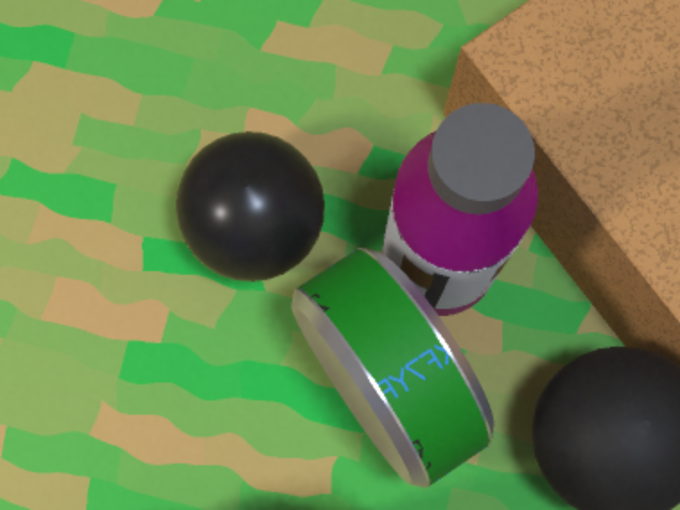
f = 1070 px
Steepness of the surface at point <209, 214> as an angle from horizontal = 37 degrees
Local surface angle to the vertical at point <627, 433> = 78 degrees
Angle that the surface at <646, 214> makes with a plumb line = 90 degrees
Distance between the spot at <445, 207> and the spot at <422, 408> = 0.065 meters
